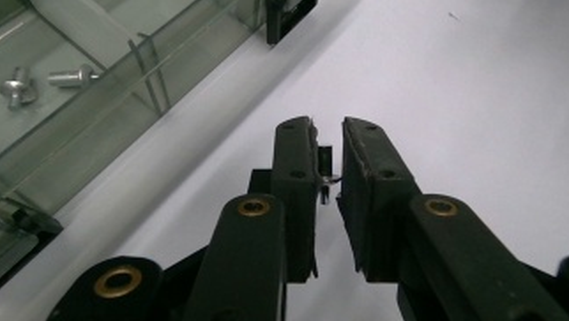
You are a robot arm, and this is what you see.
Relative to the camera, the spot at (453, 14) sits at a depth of 0.165 metres.
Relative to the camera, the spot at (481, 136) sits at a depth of 0.146 metres.
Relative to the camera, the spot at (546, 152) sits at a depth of 0.147 metres.
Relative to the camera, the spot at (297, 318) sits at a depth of 0.117 metres.
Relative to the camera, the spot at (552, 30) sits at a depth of 0.169 metres.
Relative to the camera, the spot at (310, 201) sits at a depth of 0.072 metres.
